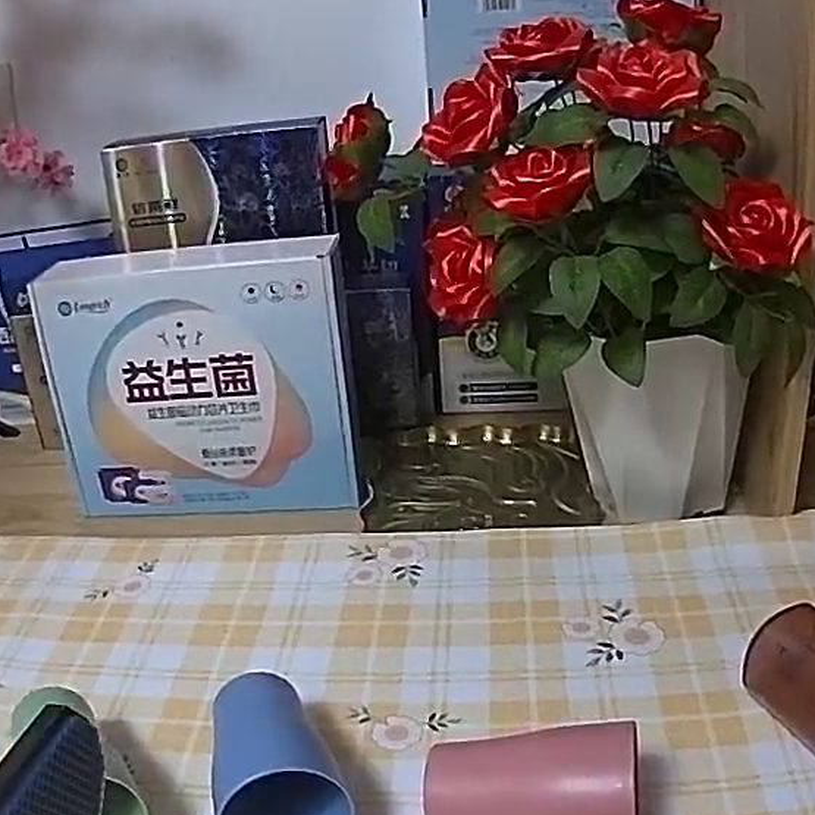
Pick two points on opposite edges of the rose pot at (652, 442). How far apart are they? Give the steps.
Physical size ≈ 13.0 cm
Edge pixels: (581, 442), (741, 419)
Size in pixels = sqrt((741 - 581)^2 + (442 - 419)^2) = 162 px
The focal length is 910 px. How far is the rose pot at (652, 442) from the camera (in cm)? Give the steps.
Distance from the camera = focal length * physical size / size in pixels = 910 * 13.0 / 162 = 73.0 cm
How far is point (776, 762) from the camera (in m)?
0.479
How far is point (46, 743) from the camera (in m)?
0.097
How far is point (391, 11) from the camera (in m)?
0.863
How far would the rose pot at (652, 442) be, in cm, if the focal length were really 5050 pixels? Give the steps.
Distance from the camera = focal length * physical size / size in pixels = 5050 * 13.0 / 162 = 405.2 cm
